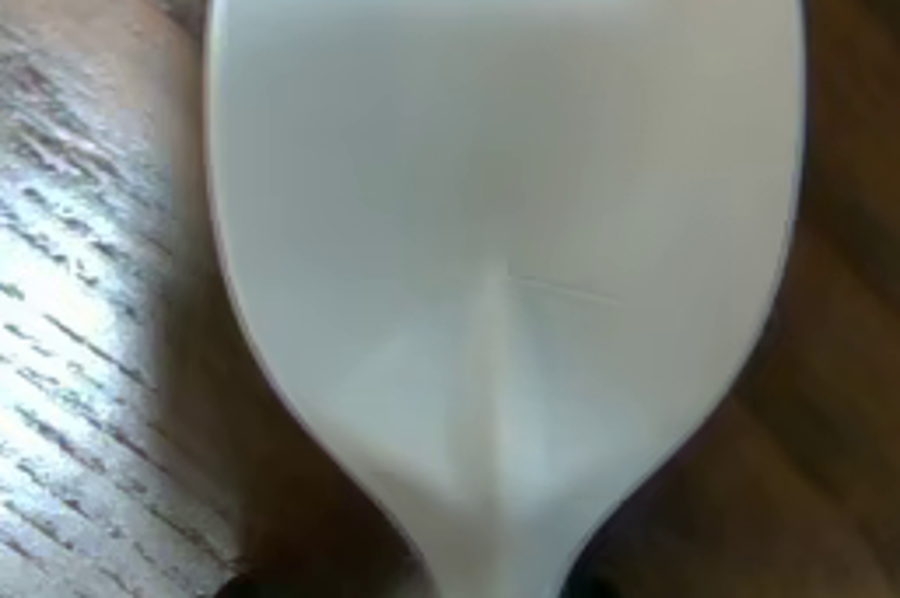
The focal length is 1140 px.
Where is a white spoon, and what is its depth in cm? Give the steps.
Pixel: (509, 1)
Opposite edges: (218, 234), (786, 234)
Apparent span = 786 - 218 = 568 px
Physical span ≈ 4.0 cm
Depth = focal length * physical span / apparent span = 1140 * 4.0 / 568 = 8.0 cm
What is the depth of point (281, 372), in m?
0.081
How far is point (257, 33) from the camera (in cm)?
7.6
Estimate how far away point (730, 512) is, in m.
0.093
